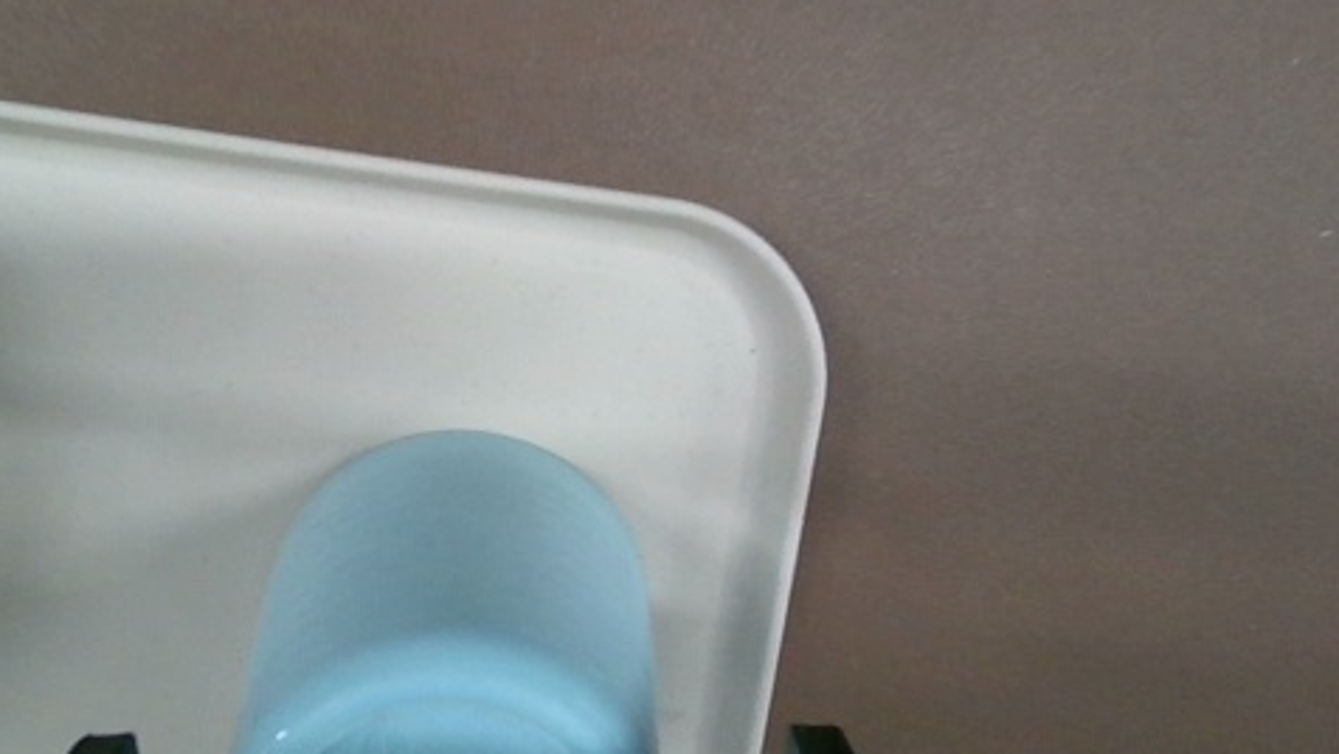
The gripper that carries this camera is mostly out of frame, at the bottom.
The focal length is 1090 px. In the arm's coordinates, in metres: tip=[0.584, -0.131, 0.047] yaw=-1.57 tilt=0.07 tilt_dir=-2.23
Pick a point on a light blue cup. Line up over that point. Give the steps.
Light blue cup: pixel (448, 732)
Spot straight below the gripper: (469, 750)
Gap right in the picture ≈ -0.002 m
Gap up in the picture ≈ 0.020 m
Picture right, in the arm's axes = (cos(yaw), sin(yaw)) = (cos(-1.57), sin(-1.57)) = (0.001, -1.000)
Picture up, in the arm's axes = (-sin(yaw), cos(yaw)) = (1.000, 0.001)
Move = gap right * picture right + gap up * picture up = -0.002 * (0.001, -1.000) + 0.020 * (1.000, 0.001) = (0.020, 0.002) m
New position = tip + move = (0.584, -0.131) + (0.020, 0.002) = (0.604, -0.129) m
Distance to move = sqrt(0.020^2 + 0.002^2) = 0.02010 m
Lined up already (within 0.02 m)? 0.02010 >= 0.02, so no
